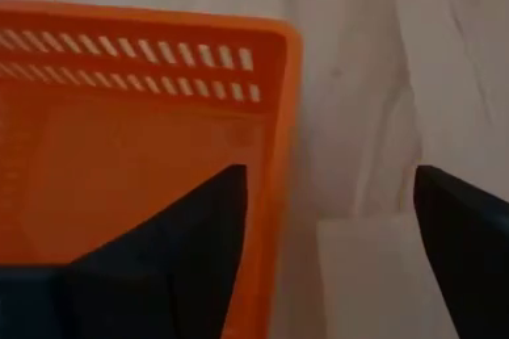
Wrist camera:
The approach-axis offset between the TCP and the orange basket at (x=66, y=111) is 7.8 cm.
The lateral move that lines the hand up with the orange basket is 11.2 cm left.
